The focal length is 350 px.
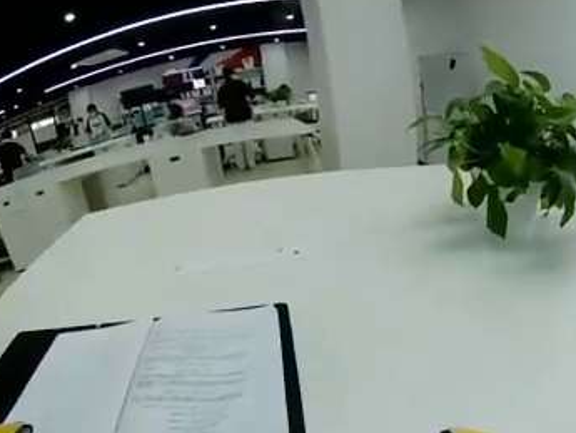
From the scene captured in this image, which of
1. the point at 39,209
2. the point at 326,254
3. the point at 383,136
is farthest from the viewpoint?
the point at 383,136

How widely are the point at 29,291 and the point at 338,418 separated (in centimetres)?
71.9

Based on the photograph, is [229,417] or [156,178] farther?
[156,178]

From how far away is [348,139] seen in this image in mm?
2854

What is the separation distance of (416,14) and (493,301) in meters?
4.016

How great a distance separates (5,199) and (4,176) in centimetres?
224.2

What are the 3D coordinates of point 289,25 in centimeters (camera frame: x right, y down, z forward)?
(17.9, -379.8, 629.9)

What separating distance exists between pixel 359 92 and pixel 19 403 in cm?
289.4

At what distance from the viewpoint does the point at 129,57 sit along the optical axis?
18.898 feet

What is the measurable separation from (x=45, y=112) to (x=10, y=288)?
19.715 ft

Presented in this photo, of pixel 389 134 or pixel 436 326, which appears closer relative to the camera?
pixel 436 326

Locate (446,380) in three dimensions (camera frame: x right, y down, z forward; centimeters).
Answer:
(18.6, 17.1, 33.7)

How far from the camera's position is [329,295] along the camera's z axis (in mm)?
520

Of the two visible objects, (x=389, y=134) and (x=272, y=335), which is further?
(x=389, y=134)

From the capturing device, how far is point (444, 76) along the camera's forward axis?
9.791 feet

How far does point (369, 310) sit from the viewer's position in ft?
1.557

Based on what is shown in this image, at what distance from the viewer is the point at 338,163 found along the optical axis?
9.691ft

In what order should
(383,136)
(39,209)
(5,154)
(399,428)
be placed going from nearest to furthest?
(399,428) < (39,209) < (383,136) < (5,154)

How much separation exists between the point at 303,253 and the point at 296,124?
2410mm

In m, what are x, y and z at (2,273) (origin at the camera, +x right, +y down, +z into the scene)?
(-2.592, 0.408, 2.429)

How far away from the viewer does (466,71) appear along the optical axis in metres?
2.676

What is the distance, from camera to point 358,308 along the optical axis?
483 millimetres

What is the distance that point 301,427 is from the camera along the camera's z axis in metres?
0.298
